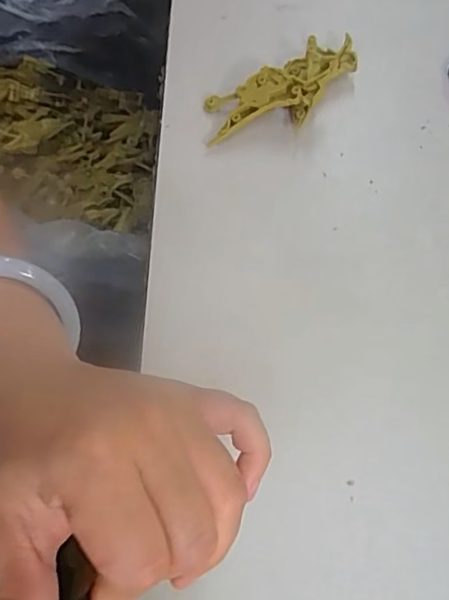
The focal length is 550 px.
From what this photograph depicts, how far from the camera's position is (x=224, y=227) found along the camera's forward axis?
37.4 centimetres

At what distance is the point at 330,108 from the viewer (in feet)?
1.40

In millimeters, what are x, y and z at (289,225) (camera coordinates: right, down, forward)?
(45, -49, 372)

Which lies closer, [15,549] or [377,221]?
[15,549]

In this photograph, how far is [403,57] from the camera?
0.45 m

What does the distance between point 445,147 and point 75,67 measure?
59.2cm

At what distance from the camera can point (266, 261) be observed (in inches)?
14.16

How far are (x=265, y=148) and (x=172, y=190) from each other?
8.0 cm

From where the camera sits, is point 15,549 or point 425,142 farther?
point 425,142

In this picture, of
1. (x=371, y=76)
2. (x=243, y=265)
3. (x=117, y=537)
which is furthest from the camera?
(x=371, y=76)

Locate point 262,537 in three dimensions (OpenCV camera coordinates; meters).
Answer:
(0.020, 0.123, 0.275)

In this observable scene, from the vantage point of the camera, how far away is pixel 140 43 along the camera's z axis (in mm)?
782

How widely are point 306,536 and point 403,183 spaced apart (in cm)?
24.6

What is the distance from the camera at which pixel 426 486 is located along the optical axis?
281 mm

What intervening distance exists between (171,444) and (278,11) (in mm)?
432

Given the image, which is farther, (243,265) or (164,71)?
(164,71)

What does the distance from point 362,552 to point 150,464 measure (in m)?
0.16

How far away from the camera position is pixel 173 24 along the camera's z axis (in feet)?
1.54

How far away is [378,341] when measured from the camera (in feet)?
1.06

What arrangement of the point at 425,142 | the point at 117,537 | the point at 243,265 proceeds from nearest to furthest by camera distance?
the point at 117,537
the point at 243,265
the point at 425,142

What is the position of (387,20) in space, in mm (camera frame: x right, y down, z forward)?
(141, -237, 470)

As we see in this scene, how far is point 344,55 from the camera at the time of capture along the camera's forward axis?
0.43 metres

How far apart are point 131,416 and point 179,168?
270 mm
